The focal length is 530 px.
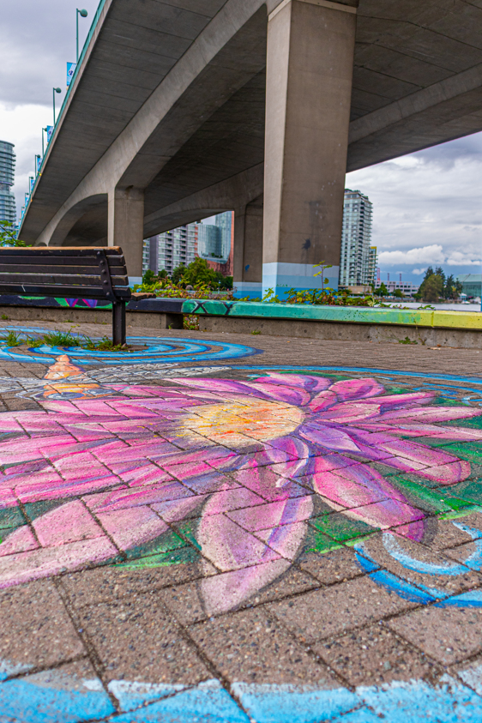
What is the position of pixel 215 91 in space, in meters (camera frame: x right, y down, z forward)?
(-0.93, -9.97, 19.64)

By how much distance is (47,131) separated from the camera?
3312cm

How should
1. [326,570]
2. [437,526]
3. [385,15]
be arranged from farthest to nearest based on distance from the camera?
1. [385,15]
2. [437,526]
3. [326,570]

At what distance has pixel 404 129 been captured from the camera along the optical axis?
25055 mm

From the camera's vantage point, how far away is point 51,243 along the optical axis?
58.3 meters

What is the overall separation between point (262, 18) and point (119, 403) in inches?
560

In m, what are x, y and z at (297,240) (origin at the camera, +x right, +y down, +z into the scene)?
(1.39, -2.98, 13.11)

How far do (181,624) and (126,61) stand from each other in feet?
72.8

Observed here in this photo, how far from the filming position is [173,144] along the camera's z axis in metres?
25.1

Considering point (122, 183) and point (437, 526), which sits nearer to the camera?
point (437, 526)

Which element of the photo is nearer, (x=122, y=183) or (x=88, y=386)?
(x=88, y=386)

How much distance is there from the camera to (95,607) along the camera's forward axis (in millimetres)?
1530

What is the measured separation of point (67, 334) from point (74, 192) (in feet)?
123

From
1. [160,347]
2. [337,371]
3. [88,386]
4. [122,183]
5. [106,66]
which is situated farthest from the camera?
[122,183]

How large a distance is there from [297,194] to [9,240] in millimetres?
11252

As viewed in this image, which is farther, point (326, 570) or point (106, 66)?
point (106, 66)

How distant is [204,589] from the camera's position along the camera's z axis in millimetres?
1619

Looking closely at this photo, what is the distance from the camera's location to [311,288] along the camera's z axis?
42.2 feet

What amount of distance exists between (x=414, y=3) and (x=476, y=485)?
16.6 meters

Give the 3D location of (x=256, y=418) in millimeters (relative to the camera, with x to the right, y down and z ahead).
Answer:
(102, 380, 3591)

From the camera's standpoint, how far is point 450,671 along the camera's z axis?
1.30 m

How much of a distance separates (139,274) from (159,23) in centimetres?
1517

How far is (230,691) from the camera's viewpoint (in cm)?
123
